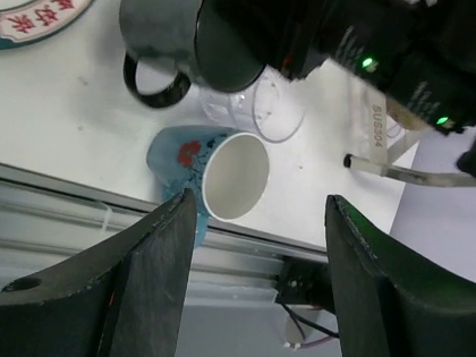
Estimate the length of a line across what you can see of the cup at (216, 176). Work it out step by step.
Real size ≈ 9.8 cm
Endpoints: (183, 126), (242, 215)
Size in the image = √((242 - 183)² + (215 - 126)²) = 107 px
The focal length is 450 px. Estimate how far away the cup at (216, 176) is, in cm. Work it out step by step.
Depth = focal length · real size / size in the image = 450 · 9.8 / 107 = 41.2 cm
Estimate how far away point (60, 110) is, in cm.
36.3
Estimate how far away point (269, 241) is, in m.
0.611
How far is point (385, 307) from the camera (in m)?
0.069
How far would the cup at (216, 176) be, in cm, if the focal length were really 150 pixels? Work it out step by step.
Depth = focal length · real size / size in the image = 150 · 9.8 / 107 = 13.7 cm
